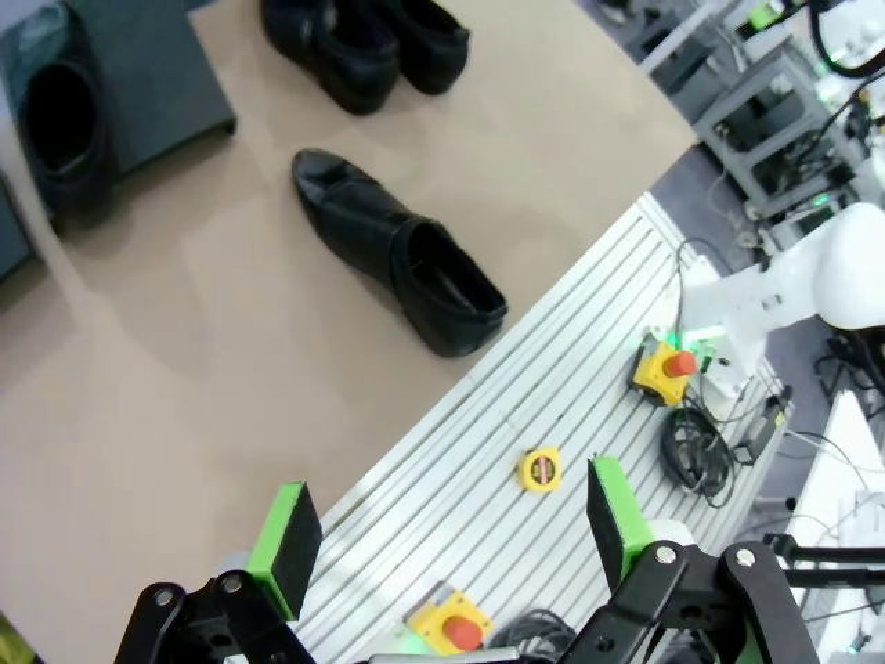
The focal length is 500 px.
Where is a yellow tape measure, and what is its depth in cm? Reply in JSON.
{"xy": [539, 472], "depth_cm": 66.1}
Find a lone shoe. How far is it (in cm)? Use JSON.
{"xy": [403, 255], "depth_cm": 42.8}
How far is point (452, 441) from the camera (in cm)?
64.8
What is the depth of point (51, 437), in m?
0.361
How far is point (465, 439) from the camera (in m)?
0.655
